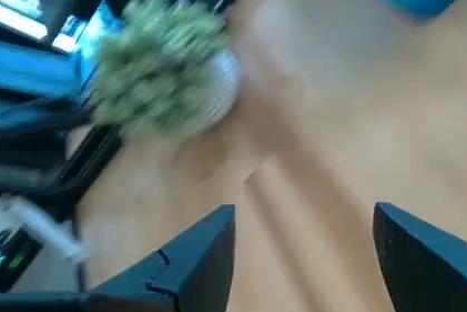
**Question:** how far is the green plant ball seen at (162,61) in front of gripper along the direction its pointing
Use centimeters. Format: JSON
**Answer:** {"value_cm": 23.6}

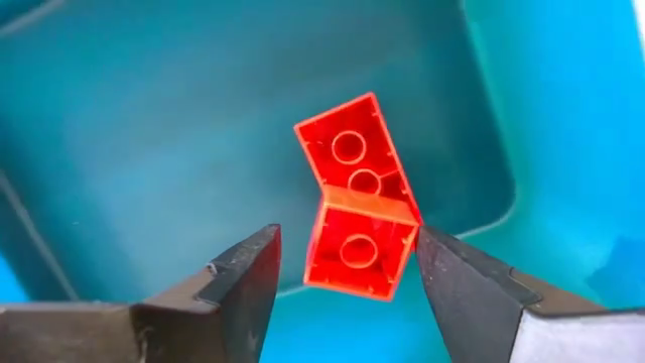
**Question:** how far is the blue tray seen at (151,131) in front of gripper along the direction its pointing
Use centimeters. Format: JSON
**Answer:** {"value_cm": 5.8}

